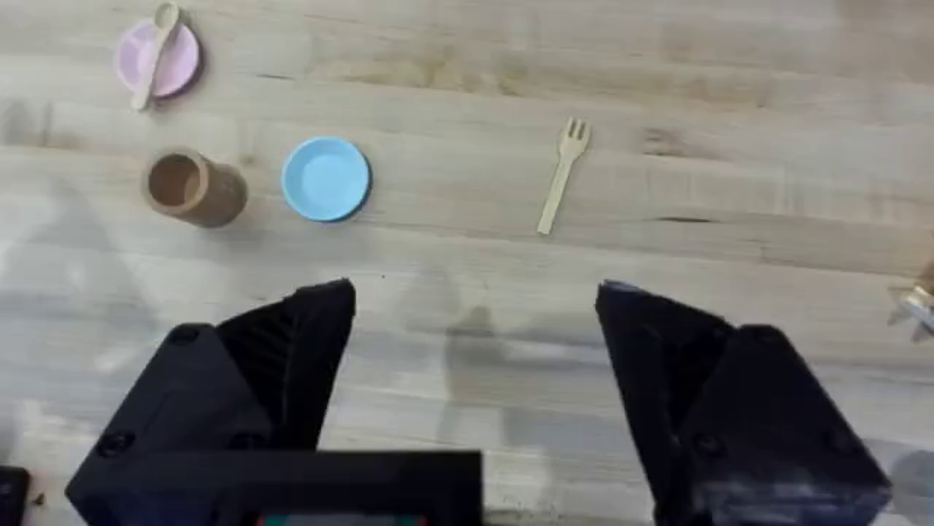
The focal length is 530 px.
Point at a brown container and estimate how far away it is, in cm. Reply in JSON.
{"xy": [187, 186], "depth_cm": 47.0}
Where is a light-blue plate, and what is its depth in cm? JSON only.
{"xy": [324, 178], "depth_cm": 48.8}
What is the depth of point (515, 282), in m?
0.475
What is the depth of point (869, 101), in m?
0.488
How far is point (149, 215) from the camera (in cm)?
49.2
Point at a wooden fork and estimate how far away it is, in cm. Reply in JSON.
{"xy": [562, 174], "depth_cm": 48.1}
